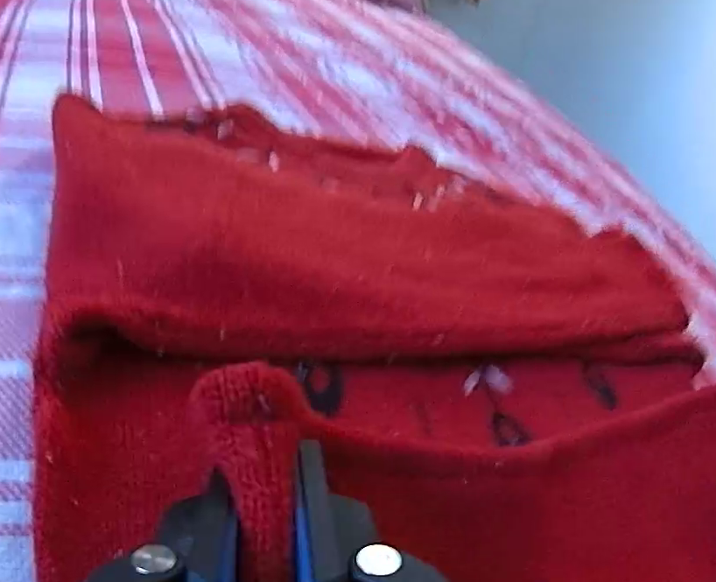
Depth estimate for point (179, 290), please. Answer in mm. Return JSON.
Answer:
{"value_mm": 181}
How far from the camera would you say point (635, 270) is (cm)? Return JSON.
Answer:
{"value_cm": 38.4}
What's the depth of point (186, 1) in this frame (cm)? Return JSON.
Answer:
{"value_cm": 65.1}
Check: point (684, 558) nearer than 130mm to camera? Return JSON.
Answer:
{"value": false}
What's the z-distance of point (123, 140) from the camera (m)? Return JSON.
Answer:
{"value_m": 0.248}
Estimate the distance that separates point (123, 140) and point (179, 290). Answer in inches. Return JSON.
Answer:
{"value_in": 4.6}
